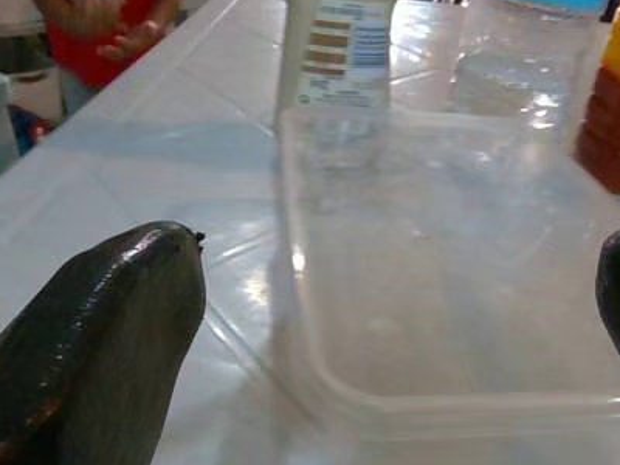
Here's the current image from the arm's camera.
Find the distance between point (3, 230) and the camera. Answer in a sentence.
=> The camera sees point (3, 230) at a depth of 0.257 m.
Tell me how far into the scene point (84, 120) sits, measured from the camera. Answer in a sentence.
=> In camera coordinates, point (84, 120) has a depth of 0.357 m.
how far apart point (203, 296) and point (3, 230)
Tell me briefly.
=> Straight-line distance, point (203, 296) to point (3, 230): 0.183 m.
Which one's further back, point (285, 419) or point (236, 166)? Answer in a sentence.
=> From the camera's viewpoint, the farther of point (285, 419) and point (236, 166) is point (236, 166).
What distance is point (332, 113) from the camera at? Answer in a sentence.
=> In this image, the depth of point (332, 113) is roughly 0.265 m.
